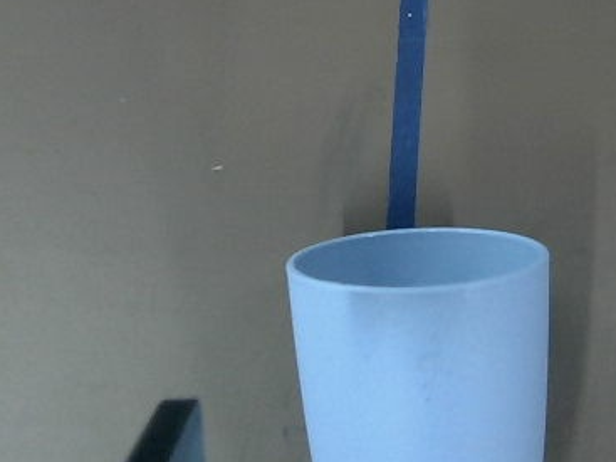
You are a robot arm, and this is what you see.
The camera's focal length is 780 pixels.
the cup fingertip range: 4 centimetres
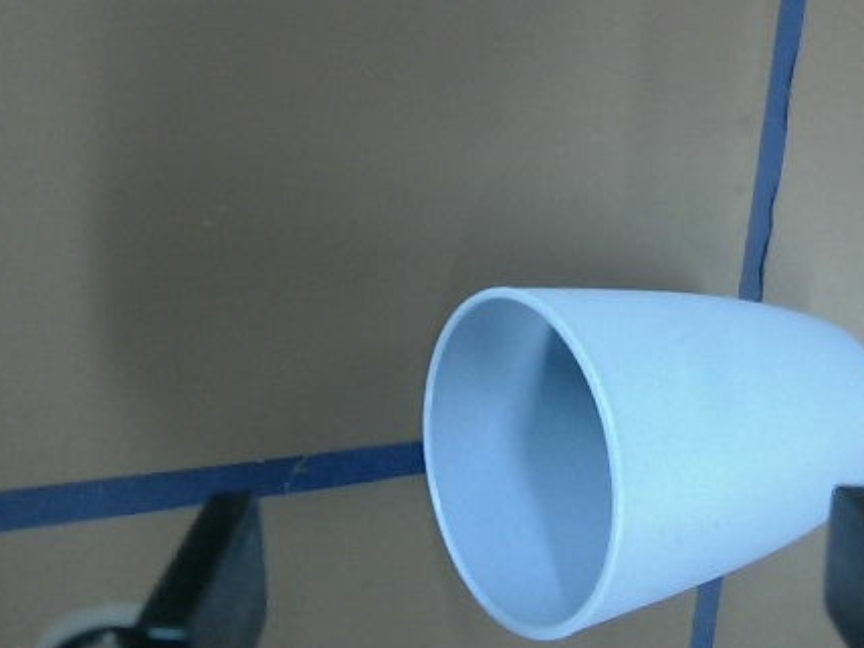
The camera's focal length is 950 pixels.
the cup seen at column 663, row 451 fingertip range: 4 centimetres
